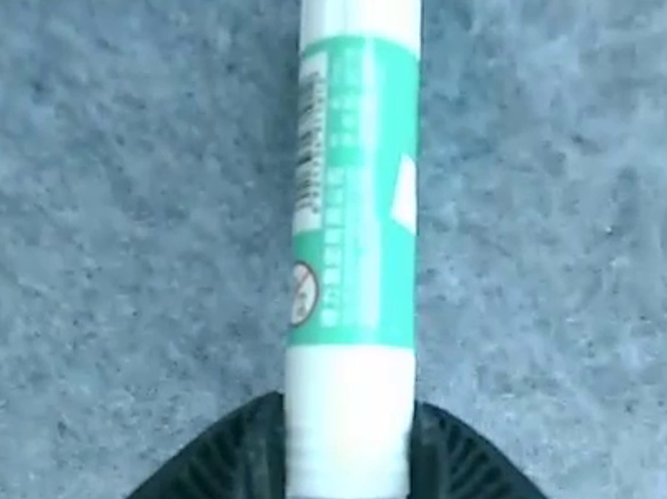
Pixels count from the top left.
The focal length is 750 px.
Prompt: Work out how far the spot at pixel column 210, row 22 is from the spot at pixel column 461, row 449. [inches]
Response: 3.3 in

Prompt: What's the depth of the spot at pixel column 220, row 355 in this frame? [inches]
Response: 5.9 in

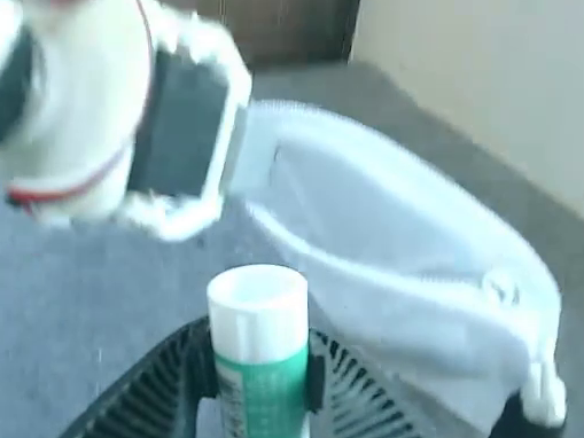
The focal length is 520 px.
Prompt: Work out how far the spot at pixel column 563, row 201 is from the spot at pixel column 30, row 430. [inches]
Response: 19.6 in

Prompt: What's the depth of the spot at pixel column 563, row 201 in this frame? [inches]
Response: 20.6 in

